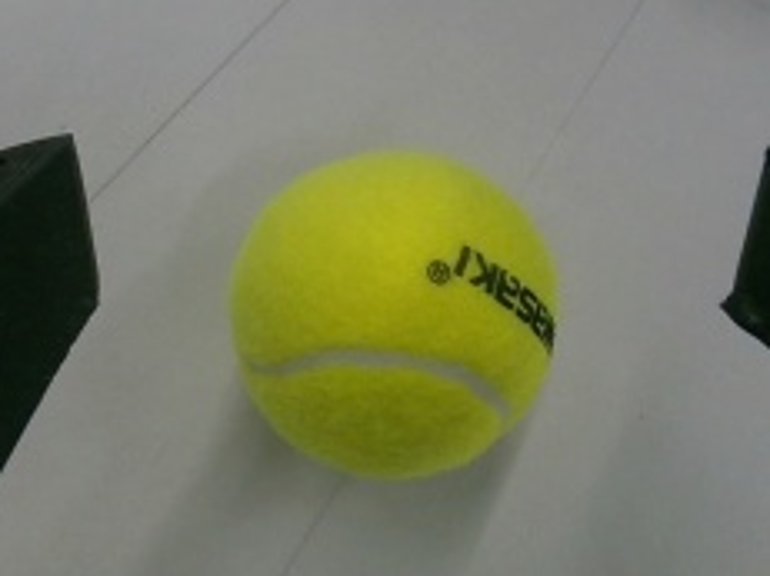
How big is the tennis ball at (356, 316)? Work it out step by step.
True size ≈ 6.0 cm
Opposite edges: (231, 316), (555, 316)
Size in pixels = 555 - 231 = 324 px
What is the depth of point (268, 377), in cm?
13.2
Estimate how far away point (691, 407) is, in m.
0.19
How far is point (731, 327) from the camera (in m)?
0.20
